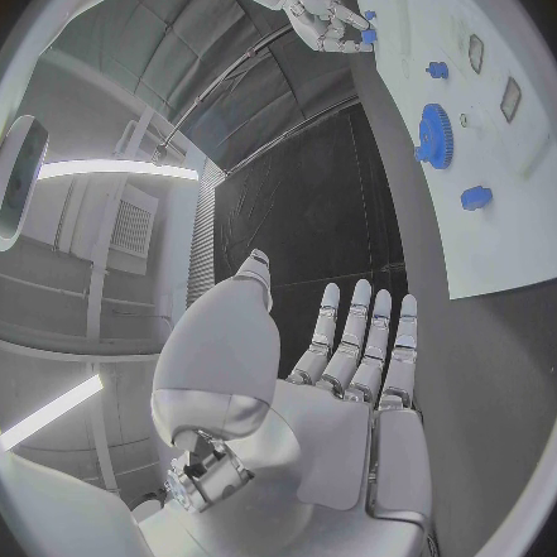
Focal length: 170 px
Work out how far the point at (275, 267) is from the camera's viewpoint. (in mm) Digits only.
1041
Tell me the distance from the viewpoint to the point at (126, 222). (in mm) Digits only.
1647
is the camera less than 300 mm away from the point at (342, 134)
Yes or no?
no
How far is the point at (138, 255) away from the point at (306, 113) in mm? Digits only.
2325
